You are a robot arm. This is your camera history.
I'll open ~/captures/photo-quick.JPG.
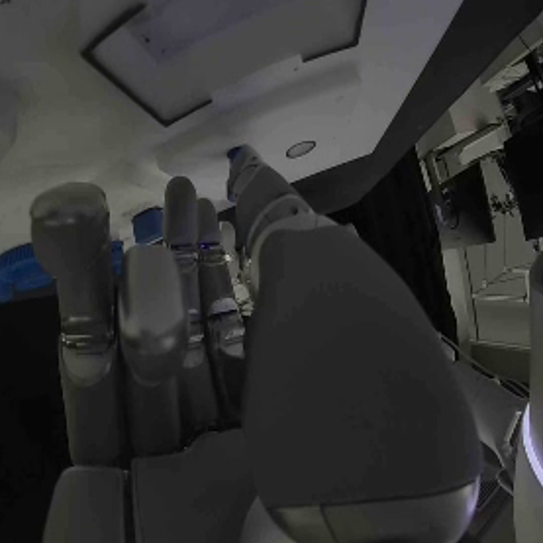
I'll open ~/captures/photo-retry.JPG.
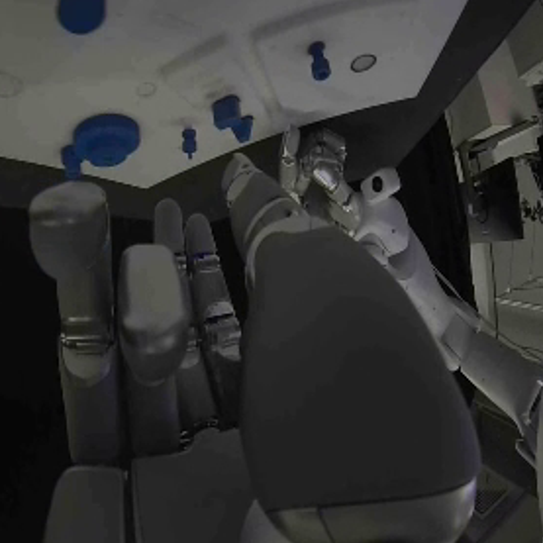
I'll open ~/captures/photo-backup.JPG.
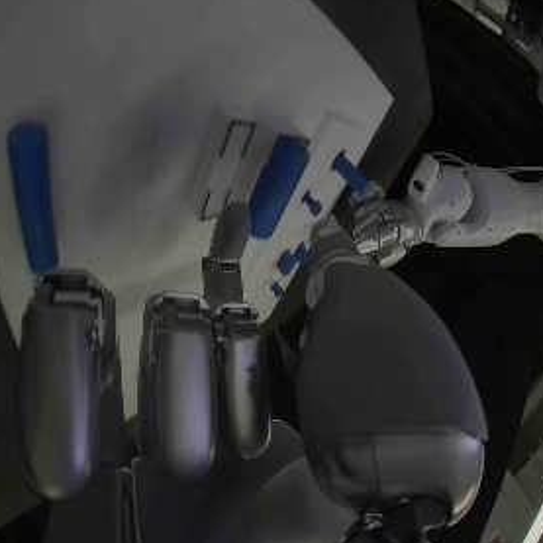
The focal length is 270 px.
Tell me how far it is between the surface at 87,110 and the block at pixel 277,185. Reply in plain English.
Straight line: 11.4 cm.

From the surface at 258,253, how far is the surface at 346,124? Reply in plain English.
Straight line: 13.9 cm.

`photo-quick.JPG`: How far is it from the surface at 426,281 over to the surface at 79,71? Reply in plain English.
Looks like 163.9 cm.

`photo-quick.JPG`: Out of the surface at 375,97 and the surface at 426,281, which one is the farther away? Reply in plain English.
The surface at 426,281, it's more distant.

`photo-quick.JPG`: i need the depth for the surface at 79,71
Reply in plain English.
The camera is 6.0 cm from the surface at 79,71.

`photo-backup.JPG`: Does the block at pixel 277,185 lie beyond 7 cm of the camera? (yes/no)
yes

